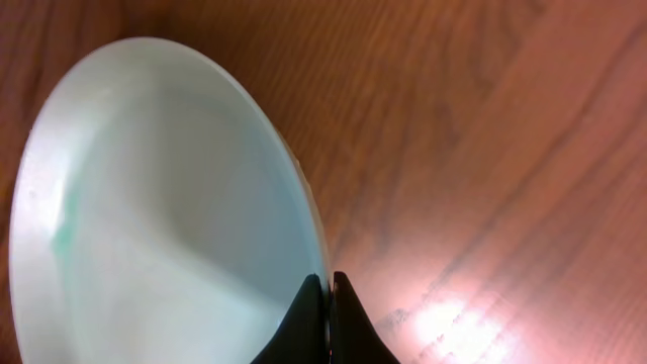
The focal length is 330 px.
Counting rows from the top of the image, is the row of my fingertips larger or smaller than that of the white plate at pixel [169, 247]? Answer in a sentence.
The row number is larger for the fingertips.
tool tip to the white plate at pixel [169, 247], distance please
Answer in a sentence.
The distance separating the white plate from the fingertips is 0.070 m.
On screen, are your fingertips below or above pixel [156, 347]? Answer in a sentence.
In the camera image, the fingertips are above pixel [156, 347].
